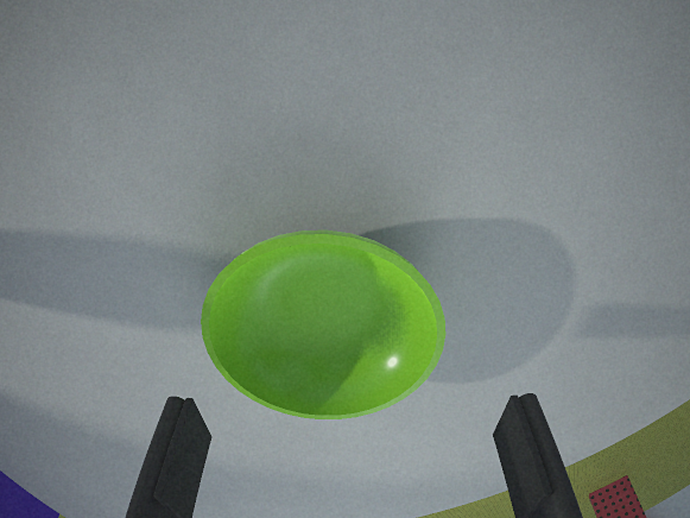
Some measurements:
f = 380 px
estimated depth of the bowl seen at 323,324 (cm): 15
point 42,460 z distance from camera (cm): 25
camera range to point 278,191 (cm): 13
depth offset point 56,438 relative to point 592,376 (cm): 5
point 320,421 depth (from camera) (cm): 19
